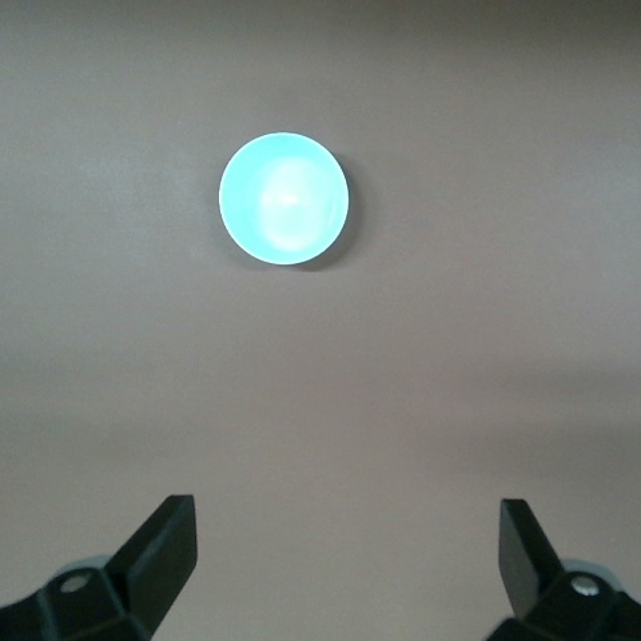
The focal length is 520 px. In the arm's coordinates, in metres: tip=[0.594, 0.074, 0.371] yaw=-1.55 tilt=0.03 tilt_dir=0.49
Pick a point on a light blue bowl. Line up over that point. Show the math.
Light blue bowl: at (286, 199)
Spot straight below the gripper: (378, 350)
Offset right in the image ≈ -0.089 m
Offset up in the image ≈ 0.153 m
Image right, in the arm's axes = (cos(yaw), sin(yaw)) = (cos(-1.55), sin(-1.55)) = (0.021, -1.000)
Image up, in the arm's axes = (-sin(yaw), cos(yaw)) = (1.000, 0.021)
Move = offset right × image right + offset up × image up = -0.089 × (0.021, -1.000) + 0.153 × (1.000, 0.021) = (0.151, 0.092) m
New position = tip + move = (0.594, 0.074) + (0.151, 0.092) = (0.745, 0.166) m
Distance to move = √(0.151² + 0.092²) = 0.177 m
Lined up before moving (within 0.02 m)? 0.177 ≥ 0.02, so no
